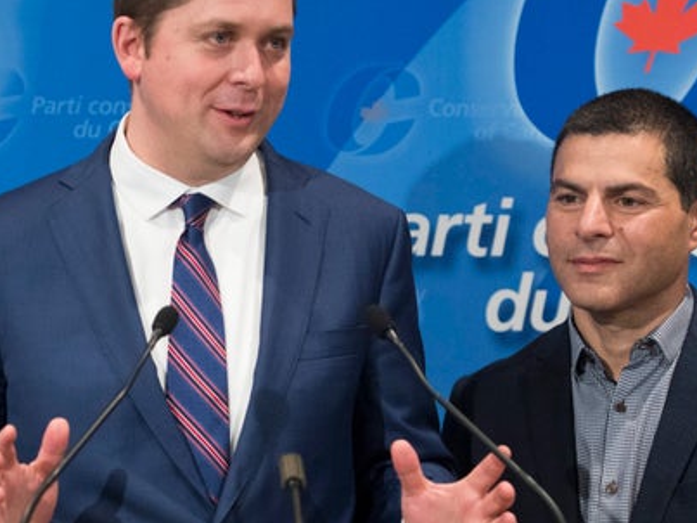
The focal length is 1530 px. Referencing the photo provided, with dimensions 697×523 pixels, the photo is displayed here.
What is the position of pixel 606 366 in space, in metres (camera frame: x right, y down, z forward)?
(0.52, 0.21, 3.10)

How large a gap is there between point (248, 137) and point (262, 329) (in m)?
0.36

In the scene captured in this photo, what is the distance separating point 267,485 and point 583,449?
715 mm

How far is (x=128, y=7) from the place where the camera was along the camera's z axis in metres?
2.91

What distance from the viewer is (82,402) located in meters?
2.69

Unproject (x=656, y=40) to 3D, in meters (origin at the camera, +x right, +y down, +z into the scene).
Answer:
(0.82, -0.59, 4.10)

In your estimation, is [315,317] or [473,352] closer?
[315,317]

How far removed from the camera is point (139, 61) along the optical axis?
2912mm

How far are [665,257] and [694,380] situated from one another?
25cm

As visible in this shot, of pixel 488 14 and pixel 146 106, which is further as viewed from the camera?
pixel 488 14

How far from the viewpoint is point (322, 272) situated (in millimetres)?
2878

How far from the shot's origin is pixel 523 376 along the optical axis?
3188mm

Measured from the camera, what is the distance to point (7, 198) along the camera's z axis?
2.92 m

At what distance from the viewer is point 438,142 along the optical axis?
4081 millimetres

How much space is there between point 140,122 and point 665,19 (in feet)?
5.75

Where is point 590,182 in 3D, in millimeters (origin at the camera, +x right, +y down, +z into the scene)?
(486, -158, 3073)

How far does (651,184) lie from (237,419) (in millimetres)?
972

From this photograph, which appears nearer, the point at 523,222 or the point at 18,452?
the point at 18,452

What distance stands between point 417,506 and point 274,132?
166 centimetres

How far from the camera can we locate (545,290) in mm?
4126

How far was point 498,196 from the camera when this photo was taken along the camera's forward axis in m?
4.10
